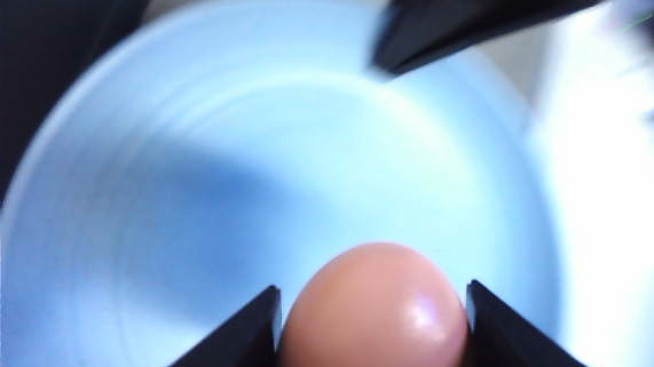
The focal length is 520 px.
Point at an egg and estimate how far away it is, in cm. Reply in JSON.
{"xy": [372, 350], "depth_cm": 9.3}
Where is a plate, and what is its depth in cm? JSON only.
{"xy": [173, 218], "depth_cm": 21.8}
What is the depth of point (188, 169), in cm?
22.7
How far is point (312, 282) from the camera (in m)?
0.106
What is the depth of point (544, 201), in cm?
28.3
